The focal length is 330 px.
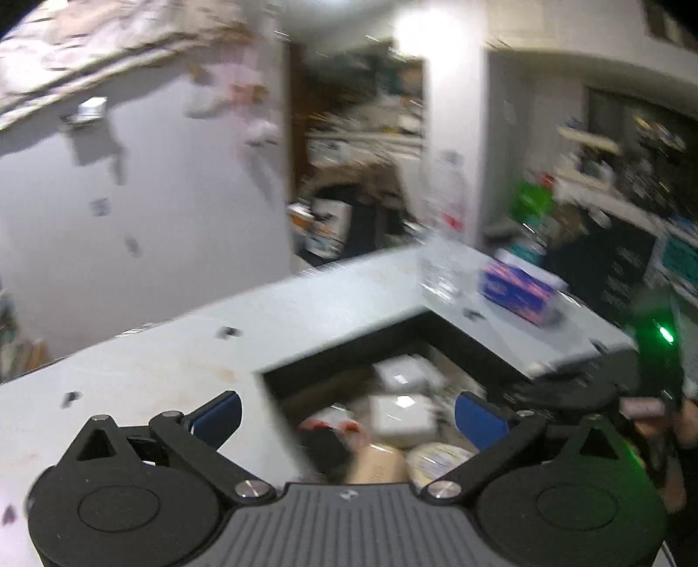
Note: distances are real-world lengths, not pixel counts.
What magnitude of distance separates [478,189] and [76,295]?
188.4 centimetres

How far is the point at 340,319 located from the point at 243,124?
0.837 m

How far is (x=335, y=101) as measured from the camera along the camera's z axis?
2.860 meters

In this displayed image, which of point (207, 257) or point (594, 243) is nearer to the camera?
point (207, 257)

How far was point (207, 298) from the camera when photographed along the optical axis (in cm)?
111.1

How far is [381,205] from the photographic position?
1286 mm

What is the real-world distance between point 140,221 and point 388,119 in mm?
2376

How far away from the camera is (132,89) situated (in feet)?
2.055

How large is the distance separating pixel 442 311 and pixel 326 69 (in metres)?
2.881

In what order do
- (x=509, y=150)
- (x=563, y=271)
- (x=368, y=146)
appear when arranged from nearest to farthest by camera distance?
(x=563, y=271) < (x=509, y=150) < (x=368, y=146)

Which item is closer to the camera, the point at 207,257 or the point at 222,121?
the point at 222,121

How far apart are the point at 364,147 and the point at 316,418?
237.5cm

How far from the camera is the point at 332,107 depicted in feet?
9.449

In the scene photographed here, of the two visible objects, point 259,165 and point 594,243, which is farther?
point 594,243

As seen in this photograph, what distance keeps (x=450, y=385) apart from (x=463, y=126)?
5.472 feet

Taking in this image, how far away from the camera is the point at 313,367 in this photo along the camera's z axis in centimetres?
29.9

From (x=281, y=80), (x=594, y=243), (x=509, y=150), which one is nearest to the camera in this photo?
(x=281, y=80)

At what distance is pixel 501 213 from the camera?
1.721m

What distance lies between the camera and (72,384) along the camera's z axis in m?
0.325

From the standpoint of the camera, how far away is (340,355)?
0.311m

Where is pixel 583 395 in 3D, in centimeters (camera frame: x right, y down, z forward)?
(15.6, 5.1, 17.0)

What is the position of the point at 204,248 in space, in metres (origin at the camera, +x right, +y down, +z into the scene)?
(-0.495, -0.240, 1.030)

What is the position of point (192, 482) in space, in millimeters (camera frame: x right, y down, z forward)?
(-33, 35, 58)
